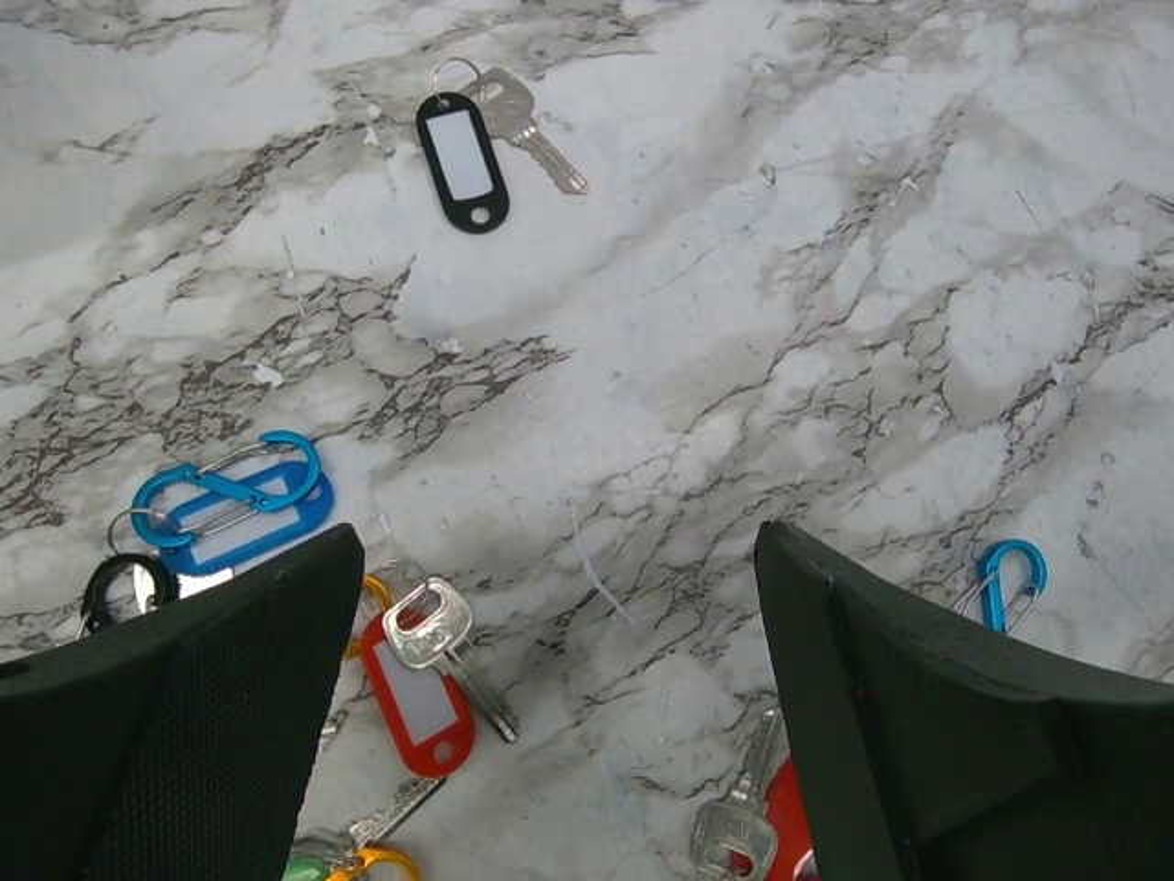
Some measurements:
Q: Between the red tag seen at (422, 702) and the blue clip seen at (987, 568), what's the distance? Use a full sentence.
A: The distance separating the red tag seen at (422, 702) and the blue clip seen at (987, 568) is roughly 0.190 meters.
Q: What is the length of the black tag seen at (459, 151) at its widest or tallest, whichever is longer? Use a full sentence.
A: Physically, the black tag seen at (459, 151) is about 0.049 meters in length.
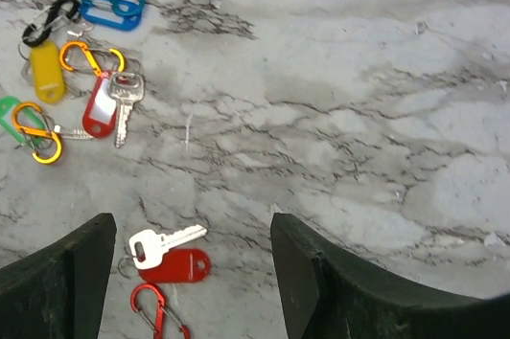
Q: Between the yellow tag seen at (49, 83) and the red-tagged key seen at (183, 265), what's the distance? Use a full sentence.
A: The distance separating the yellow tag seen at (49, 83) and the red-tagged key seen at (183, 265) is roughly 0.163 meters.
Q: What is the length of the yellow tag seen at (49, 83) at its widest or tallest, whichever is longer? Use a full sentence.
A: Physically, the yellow tag seen at (49, 83) is about 0.044 meters in length.
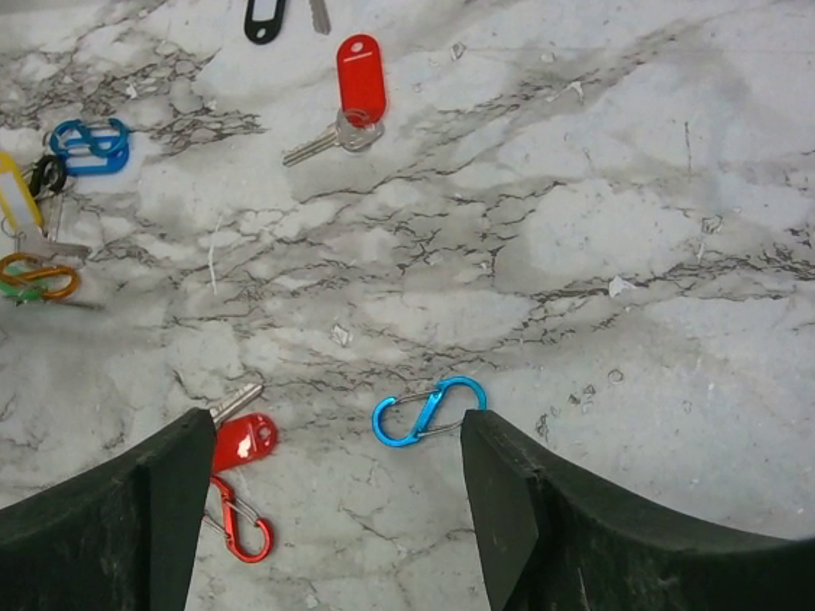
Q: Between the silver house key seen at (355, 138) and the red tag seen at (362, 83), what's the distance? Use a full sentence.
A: The distance separating the silver house key seen at (355, 138) and the red tag seen at (362, 83) is roughly 0.027 meters.
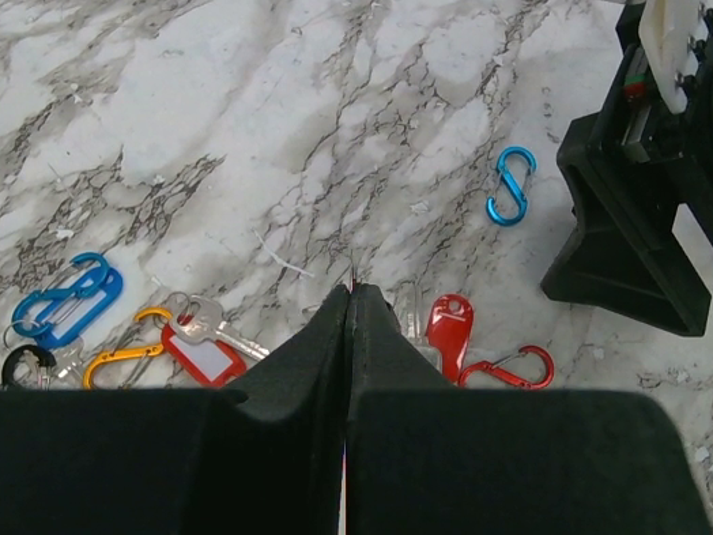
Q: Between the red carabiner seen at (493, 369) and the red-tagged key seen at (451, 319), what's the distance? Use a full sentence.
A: The distance separating the red carabiner seen at (493, 369) and the red-tagged key seen at (451, 319) is roughly 0.033 meters.
